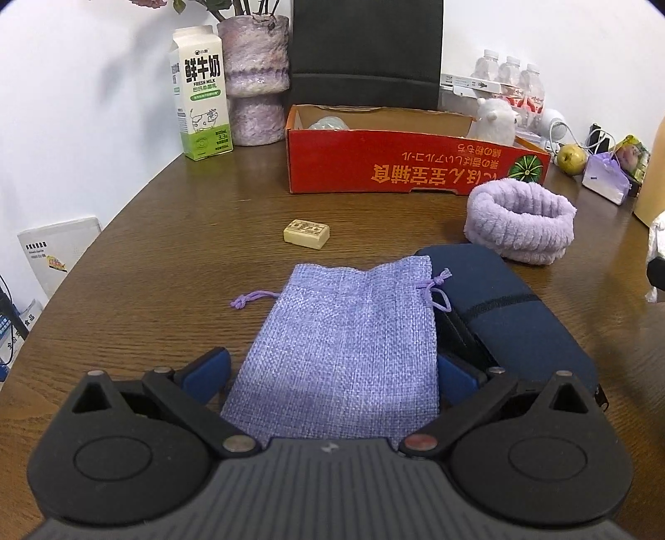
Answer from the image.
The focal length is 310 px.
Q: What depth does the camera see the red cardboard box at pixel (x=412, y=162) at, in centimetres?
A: 30
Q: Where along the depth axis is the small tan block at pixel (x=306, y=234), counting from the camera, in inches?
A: 9
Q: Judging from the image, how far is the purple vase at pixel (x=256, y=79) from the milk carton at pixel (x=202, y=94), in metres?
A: 0.09
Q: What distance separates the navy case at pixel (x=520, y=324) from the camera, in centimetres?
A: 14
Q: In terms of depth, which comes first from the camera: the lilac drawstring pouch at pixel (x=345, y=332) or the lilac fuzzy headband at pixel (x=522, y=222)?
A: lilac drawstring pouch
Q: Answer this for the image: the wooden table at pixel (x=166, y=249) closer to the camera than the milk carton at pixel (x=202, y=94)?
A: Yes.
